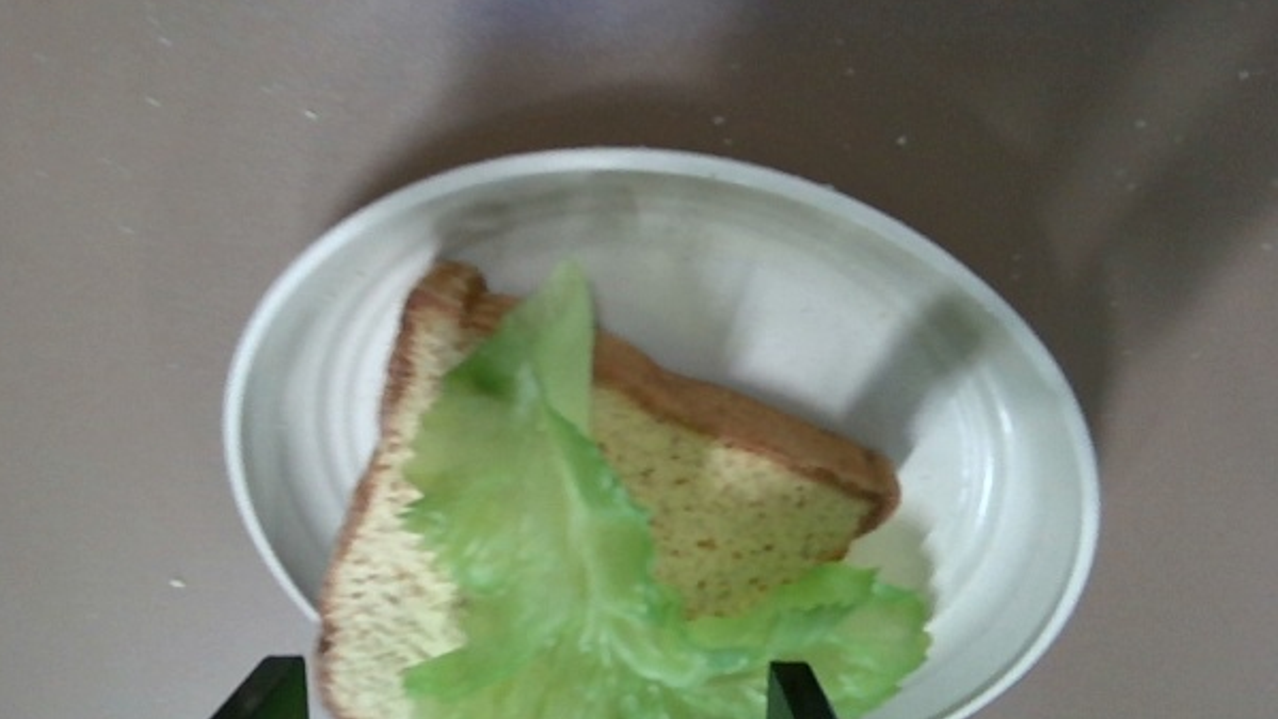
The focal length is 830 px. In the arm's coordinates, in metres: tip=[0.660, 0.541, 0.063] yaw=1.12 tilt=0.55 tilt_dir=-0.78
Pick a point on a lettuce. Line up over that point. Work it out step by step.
Lettuce: at (551, 594)
Spot straight below the gripper: (568, 600)
Error right in the picture ≈ -0.004 m
Error up in the picture ≈ 0.000 m
Picture right, in the arm's axes = (cos(yaw), sin(yaw)) = (cos(1.12), sin(1.12)) = (0.436, 0.900)
Picture up, in the arm's axes = (-sin(yaw), cos(yaw)) = (-0.900, 0.436)
Move = error right · picture right + error up · picture up = -0.004 · (0.436, 0.900) + 0.000 · (-0.900, 0.436) = (-0.002, -0.004) m
Goal = tip + move = (0.660, 0.541) + (-0.002, -0.004) = (0.658, 0.537) m
Length of the move = √((-0.002)² + (-0.004)²) = 0.004 m
Already lined up (within 0.02 m)? 0.004 < 0.02, so yes
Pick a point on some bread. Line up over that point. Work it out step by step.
Bread: at (743, 498)
Spot straight below the gripper: (568, 600)
Error right in the picture ≈ 0.035 m
Error up in the picture ≈ 0.016 m
Picture right, in the arm's axes = (cos(yaw), sin(yaw)) = (cos(1.12), sin(1.12)) = (0.436, 0.900)
Picture up, in the arm's axes = (-sin(yaw), cos(yaw)) = (-0.900, 0.436)
Move = error right · picture right + error up · picture up = 0.035 · (0.436, 0.900) + 0.016 · (-0.900, 0.436) = (0.001, 0.038) m
Goal = tip + move = (0.660, 0.541) + (0.001, 0.038) = (0.661, 0.579) m
Length of the move = √(0.001² + 0.038²) = 0.038 m
Already lined up (within 0.02 m)? 0.038 ≥ 0.02, so no
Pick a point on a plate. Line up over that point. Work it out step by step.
Plate: at (935, 357)
Spot straight below the gripper: (568, 600)
Error right in the picture ≈ 0.071 m
Error up in the picture ≈ 0.048 m
Picture right, in the arm's axes = (cos(yaw), sin(yaw)) = (cos(1.12), sin(1.12)) = (0.436, 0.900)
Picture up, in the arm's axes = (-sin(yaw), cos(yaw)) = (-0.900, 0.436)
Move = error right · picture right + error up · picture up = 0.071 · (0.436, 0.900) + 0.048 · (-0.900, 0.436) = (-0.012, 0.085) m
Goal = tip + move = (0.660, 0.541) + (-0.012, 0.085) = (0.648, 0.626) m
Length of the move = √((-0.012)² + 0.085²) = 0.086 m
Already lined up (within 0.02 m)? 0.086 ≥ 0.02, so no
